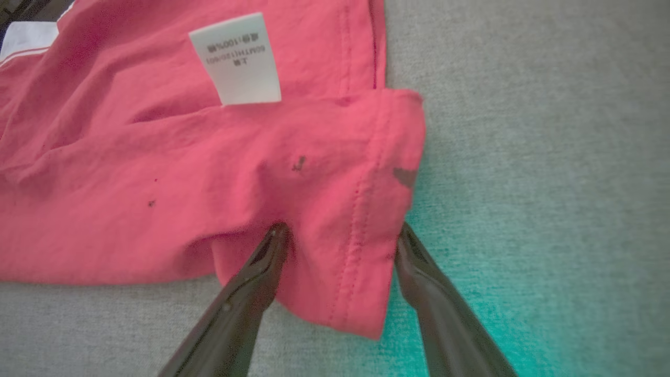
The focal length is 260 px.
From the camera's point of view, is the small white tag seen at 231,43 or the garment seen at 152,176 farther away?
The garment sits farther back.
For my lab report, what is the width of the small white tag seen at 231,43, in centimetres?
Maybe 2.6 cm.
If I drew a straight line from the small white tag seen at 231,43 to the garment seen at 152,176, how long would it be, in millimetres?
approx 70 mm
